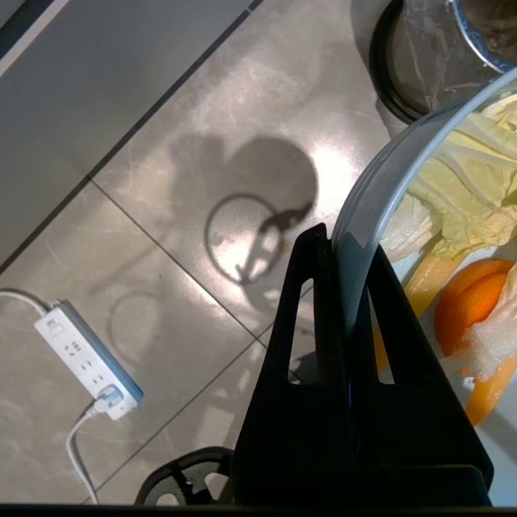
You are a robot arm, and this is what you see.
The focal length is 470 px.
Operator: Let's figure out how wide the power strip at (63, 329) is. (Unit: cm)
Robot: Roughly 6.3 centimetres.
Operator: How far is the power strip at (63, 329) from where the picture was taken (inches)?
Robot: It's 29.6 inches away.
